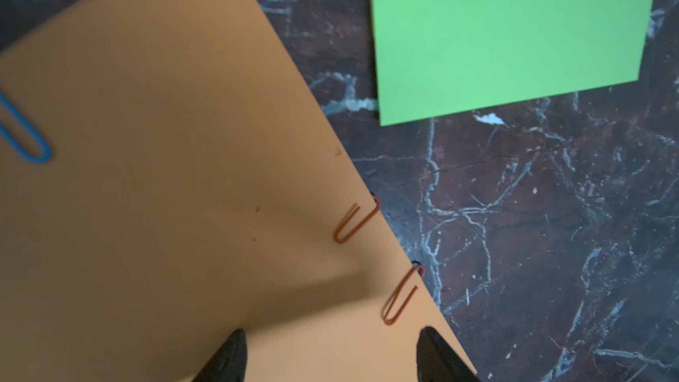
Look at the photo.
Viewed through the wrist-mounted camera, the blue paperclip seen at (x=32, y=158) is displaced vertically from the gripper's boresight by 6.4 centimetres up.
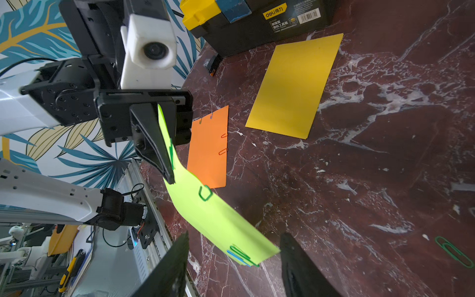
Viewed through the wrist-mounted camera, the yellow document seen at (x=291, y=91) is displaced vertically from the gripper's boresight by 2.7 centimetres up.
